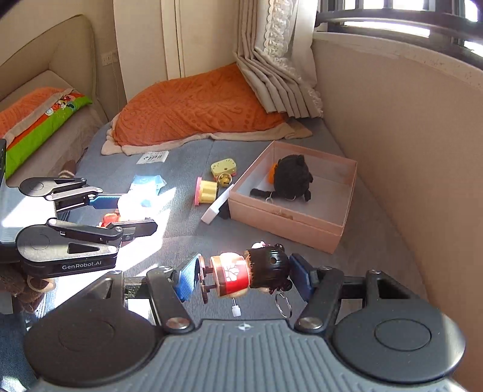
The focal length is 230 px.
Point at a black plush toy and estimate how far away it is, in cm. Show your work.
Pixel: (291, 178)
Edges: (281, 199), (282, 158)
Size in pixels = √((282 - 281)² + (199 - 158)²) = 41 px
Actual size ≈ 8.2 cm
Depth = focal length × actual size / size in pixels = 230 × 8.2 / 41 = 46.0 cm
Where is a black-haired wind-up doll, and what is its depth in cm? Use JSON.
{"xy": [251, 273], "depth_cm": 12.1}
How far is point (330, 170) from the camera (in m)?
0.467
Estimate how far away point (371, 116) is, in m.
0.407
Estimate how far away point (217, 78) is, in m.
0.748
